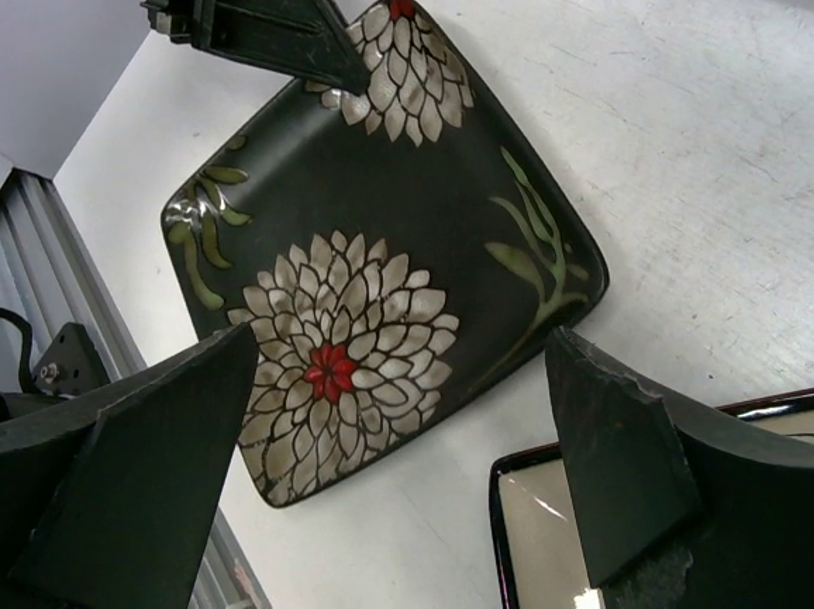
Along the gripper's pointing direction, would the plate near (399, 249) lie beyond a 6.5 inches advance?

no

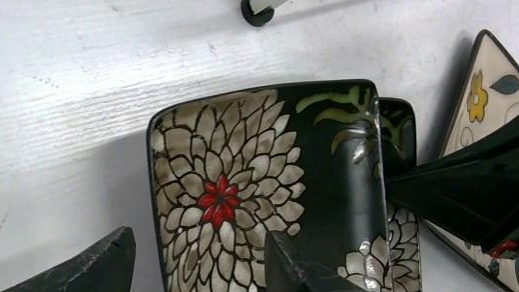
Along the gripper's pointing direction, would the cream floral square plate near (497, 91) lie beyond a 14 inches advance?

no

